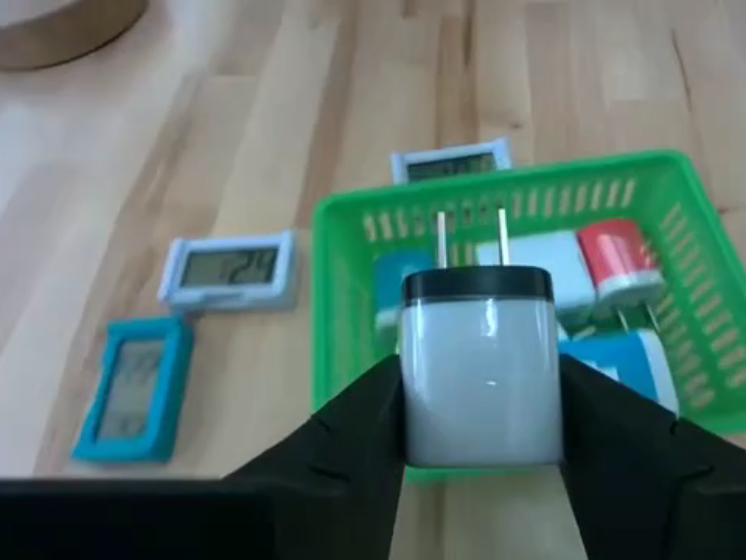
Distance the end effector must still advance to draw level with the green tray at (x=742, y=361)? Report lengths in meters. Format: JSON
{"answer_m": 0.052}

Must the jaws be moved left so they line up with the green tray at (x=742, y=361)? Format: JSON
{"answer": false}

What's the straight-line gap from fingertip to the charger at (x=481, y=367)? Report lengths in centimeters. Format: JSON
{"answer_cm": 2.5}

